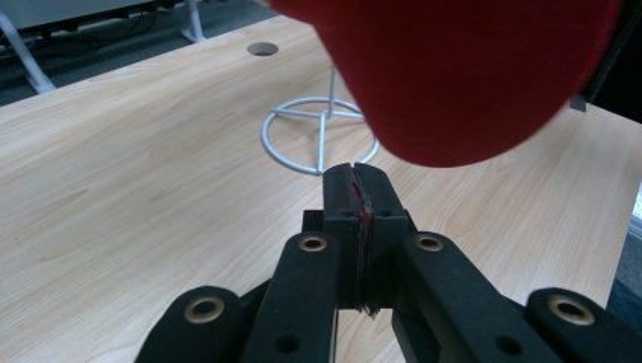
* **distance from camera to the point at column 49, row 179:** 31 centimeters
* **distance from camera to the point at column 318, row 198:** 32 centimeters
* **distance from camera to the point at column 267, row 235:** 29 centimeters
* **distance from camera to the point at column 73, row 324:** 23 centimeters
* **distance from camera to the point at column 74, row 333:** 22 centimeters
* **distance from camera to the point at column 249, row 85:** 45 centimeters
